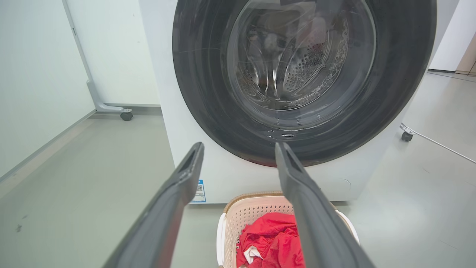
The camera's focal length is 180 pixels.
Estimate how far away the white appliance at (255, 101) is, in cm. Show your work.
Actual size ≈ 54.1 cm
Edges: (161, 101), (408, 101)
Apparent size = 408 − 161 = 247 px
Distance from the camera = focal length × actual size ÷ apparent size = 180 × 54.1 ÷ 247 = 39.4 cm
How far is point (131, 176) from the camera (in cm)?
73.3
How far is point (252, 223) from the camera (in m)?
0.522
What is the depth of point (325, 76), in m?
0.414
